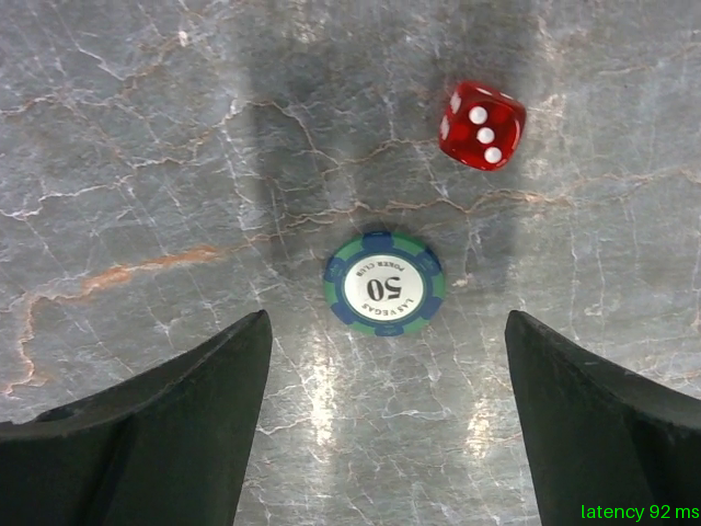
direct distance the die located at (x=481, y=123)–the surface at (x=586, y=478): 8.0 cm
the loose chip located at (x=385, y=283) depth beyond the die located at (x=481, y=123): 4.4 cm
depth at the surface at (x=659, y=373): 16.6 cm
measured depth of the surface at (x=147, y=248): 16.1 cm
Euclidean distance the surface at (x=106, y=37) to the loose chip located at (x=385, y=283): 10.2 cm
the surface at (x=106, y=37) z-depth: 12.8 cm
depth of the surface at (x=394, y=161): 13.6 cm
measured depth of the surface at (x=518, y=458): 19.7 cm
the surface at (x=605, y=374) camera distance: 9.0 cm
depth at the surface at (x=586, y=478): 8.5 cm
